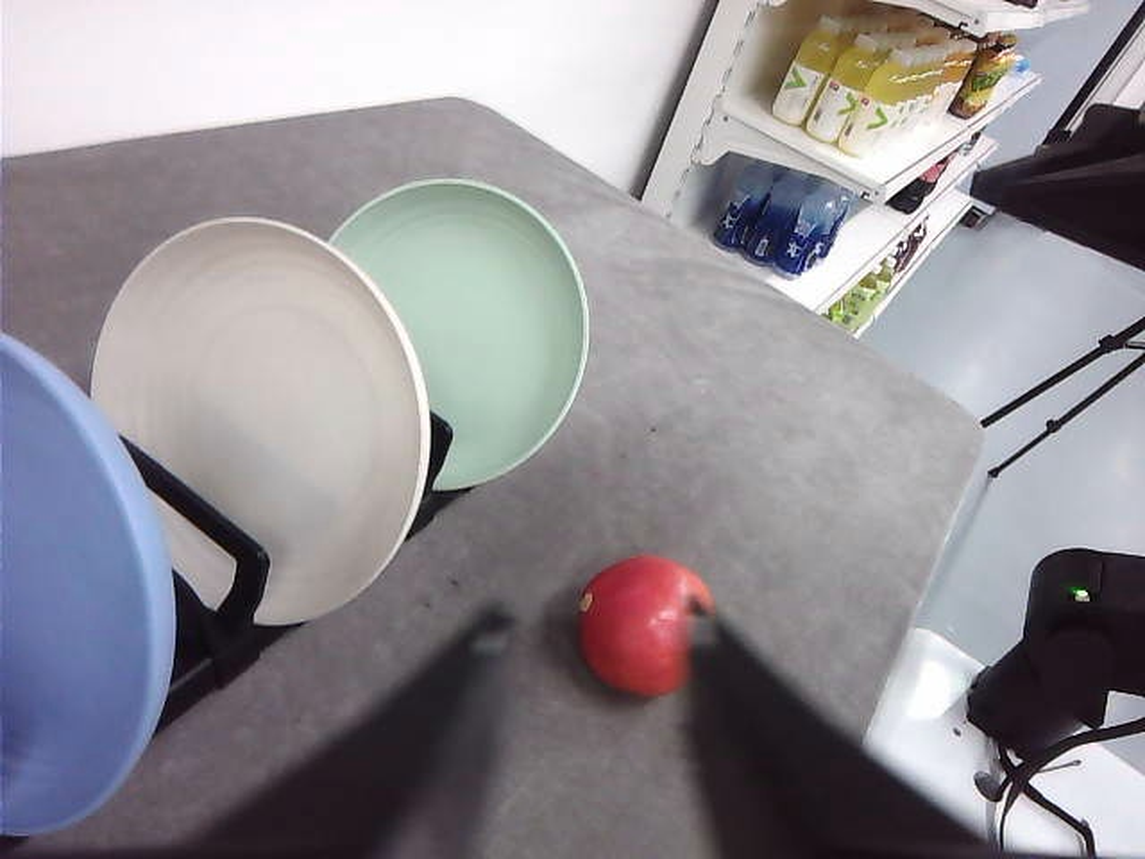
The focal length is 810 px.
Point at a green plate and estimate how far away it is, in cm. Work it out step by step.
Pixel: (478, 278)
Opposite edges: (423, 181), (536, 450)
Size in pixels = √((536 − 423)² + (450 − 181)²) = 292 px
Real size ≈ 19.5 cm
Depth = focal length × real size / size in pixels = 810 × 19.5 / 292 = 54.1 cm
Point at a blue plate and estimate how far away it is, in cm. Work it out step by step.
Pixel: (84, 568)
Opposite edges: (87, 399), (87, 813)
Size in pixels = 813 − 399 = 414 px
Real size ≈ 15.1 cm
Depth = focal length × real size / size in pixels = 810 × 15.1 / 414 = 29.5 cm
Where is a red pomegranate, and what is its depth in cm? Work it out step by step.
Pixel: (637, 603)
Opposite edges: (615, 687), (662, 559)
Size in pixels = √((662 − 615)² + (687 − 559)²) = 136 px
Real size ≈ 7.7 cm
Depth = focal length × real size / size in pixels = 810 × 7.7 / 136 = 45.9 cm
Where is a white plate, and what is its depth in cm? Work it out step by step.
Pixel: (256, 362)
Opposite edges: (163, 245), (391, 555)
Size in pixels = √((391 − 163)² + (555 − 245)²) = 385 px
Real size ≈ 19.8 cm
Depth = focal length × real size / size in pixels = 810 × 19.8 / 385 = 41.7 cm
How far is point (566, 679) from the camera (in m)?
0.481
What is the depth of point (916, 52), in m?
1.565
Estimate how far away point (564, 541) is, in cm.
56.5
